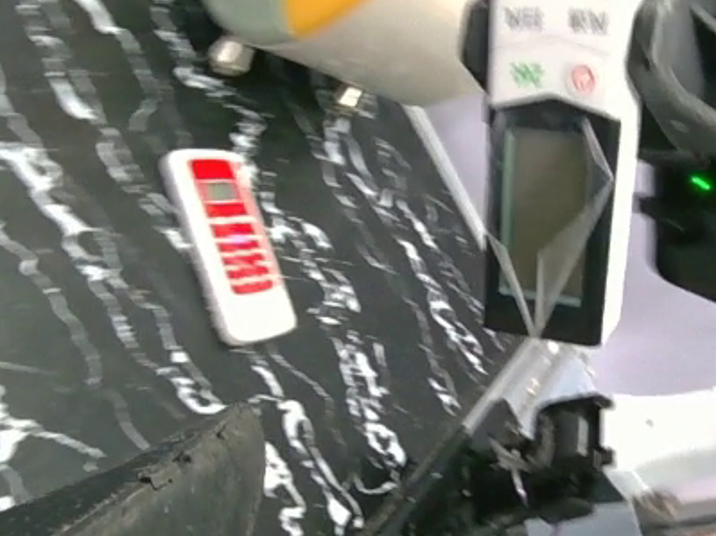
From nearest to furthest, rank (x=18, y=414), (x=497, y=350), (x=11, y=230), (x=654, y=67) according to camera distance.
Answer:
(x=654, y=67) → (x=18, y=414) → (x=11, y=230) → (x=497, y=350)

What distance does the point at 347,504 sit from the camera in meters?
0.554

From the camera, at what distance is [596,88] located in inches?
5.92

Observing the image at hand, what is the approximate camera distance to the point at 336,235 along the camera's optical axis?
25.45 inches

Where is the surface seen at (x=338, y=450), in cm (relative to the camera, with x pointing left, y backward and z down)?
(1.2, -56.7, 13.3)

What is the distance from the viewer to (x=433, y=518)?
1.980 feet

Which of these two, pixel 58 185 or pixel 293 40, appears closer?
pixel 58 185

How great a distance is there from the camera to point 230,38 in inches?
23.52

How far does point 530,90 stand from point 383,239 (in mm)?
535

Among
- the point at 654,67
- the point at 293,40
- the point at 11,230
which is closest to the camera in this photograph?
the point at 654,67

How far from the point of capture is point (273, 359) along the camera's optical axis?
21.84 inches

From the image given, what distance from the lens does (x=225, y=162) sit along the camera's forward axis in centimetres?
56.6

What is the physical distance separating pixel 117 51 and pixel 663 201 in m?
0.381

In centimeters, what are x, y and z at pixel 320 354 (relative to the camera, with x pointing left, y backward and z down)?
(2.5, -58.7, 6.4)

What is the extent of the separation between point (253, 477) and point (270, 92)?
532 millimetres

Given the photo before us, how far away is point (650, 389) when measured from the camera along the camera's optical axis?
85.7 cm

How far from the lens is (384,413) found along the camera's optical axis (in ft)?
2.015

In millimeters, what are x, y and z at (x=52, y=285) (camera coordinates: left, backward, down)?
(163, -461, 11)

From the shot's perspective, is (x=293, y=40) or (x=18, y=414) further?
(x=293, y=40)

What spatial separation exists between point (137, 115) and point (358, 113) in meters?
0.236

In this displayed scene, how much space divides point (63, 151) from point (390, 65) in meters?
0.224

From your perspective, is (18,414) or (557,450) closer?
(18,414)

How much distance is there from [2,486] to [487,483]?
35.4cm
